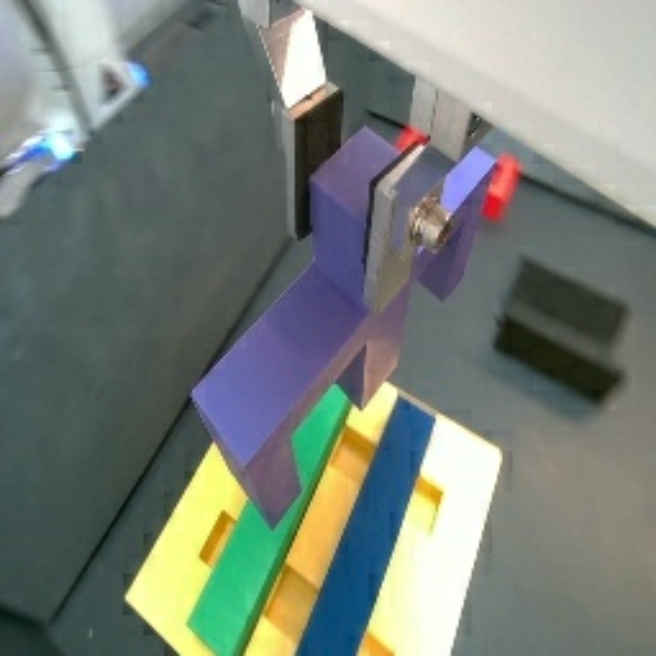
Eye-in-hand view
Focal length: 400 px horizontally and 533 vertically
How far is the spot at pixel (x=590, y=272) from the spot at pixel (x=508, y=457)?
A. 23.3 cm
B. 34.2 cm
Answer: A
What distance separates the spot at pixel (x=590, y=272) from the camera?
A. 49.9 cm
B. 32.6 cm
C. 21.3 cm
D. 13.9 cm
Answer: A
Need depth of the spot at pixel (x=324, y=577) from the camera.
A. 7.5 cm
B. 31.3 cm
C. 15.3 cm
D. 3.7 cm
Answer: B
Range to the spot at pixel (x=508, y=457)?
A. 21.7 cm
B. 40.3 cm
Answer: B
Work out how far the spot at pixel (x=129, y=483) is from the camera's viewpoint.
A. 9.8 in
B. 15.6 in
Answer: B
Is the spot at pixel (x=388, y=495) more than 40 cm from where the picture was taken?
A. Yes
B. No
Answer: B
